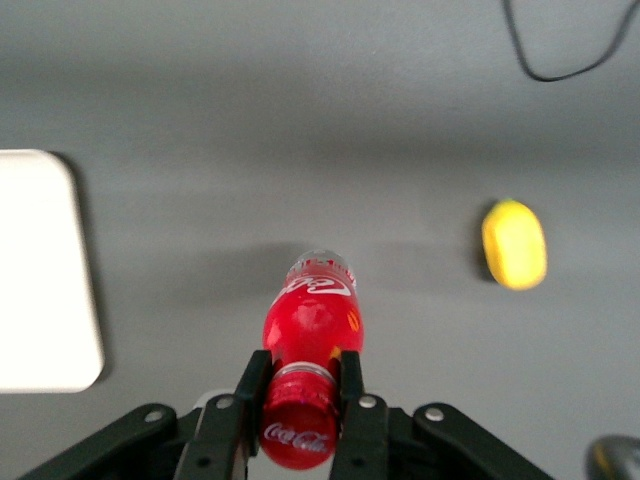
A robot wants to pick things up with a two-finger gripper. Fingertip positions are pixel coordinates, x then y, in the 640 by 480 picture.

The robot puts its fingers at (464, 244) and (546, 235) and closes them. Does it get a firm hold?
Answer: Yes

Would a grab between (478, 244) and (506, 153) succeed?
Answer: No

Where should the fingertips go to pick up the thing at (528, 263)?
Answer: [[491, 285], [529, 201]]

